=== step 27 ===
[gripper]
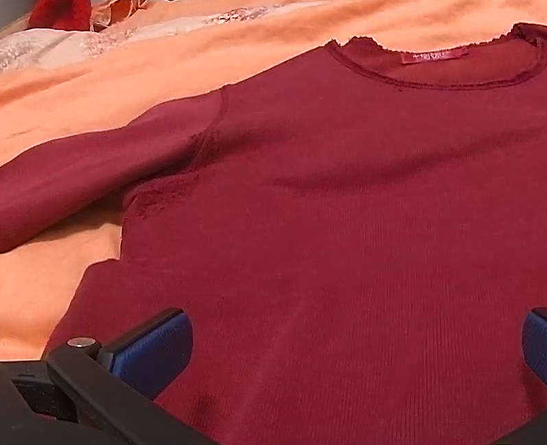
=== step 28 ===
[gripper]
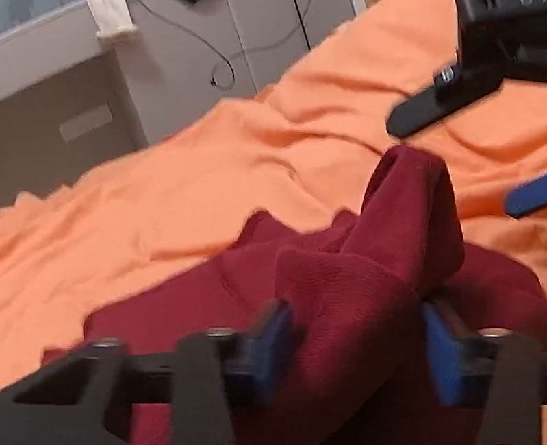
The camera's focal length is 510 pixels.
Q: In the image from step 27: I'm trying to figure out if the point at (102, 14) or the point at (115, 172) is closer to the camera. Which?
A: the point at (115, 172)
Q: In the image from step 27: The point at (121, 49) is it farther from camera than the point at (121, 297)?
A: yes
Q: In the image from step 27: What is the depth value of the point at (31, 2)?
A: 194.2 cm
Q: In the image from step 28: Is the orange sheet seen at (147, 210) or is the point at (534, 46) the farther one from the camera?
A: the orange sheet seen at (147, 210)
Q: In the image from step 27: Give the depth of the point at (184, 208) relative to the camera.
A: 28.9 cm
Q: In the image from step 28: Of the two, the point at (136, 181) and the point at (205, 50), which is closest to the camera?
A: the point at (136, 181)
